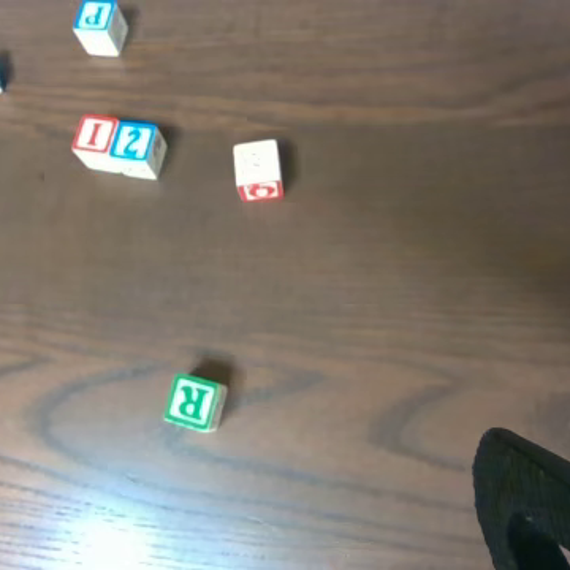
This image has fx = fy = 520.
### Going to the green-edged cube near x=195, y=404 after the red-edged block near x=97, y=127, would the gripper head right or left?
Right.

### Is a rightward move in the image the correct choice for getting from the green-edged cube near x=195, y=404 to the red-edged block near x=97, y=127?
No.

